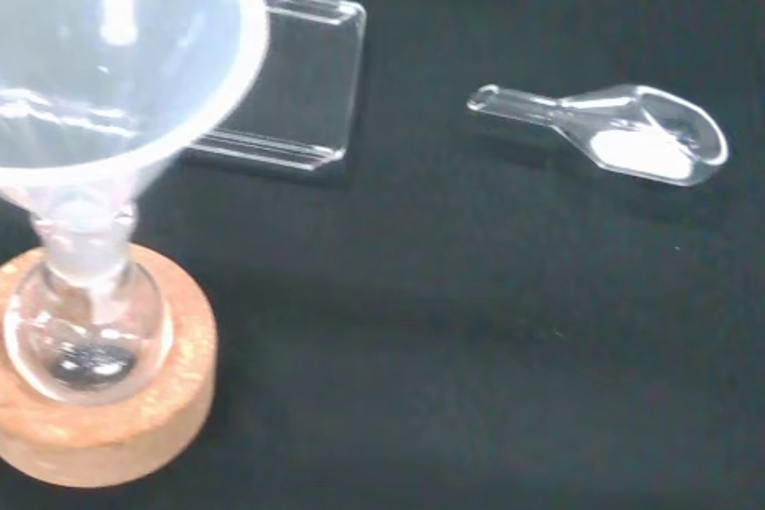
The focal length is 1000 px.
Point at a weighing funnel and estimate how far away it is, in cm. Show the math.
Position in the image: (614, 124)
Endpoints: (474, 93), (728, 151)
Size in pixels = sqrt((728 - 474)^2 + (151 - 93)^2) = 261 px
Actual size ≈ 10.9 cm
Depth = focal length * actual size / size in pixels = 1000 * 10.9 / 261 = 41.8 cm
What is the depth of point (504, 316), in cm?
37.9
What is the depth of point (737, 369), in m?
0.378
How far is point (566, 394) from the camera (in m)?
0.363
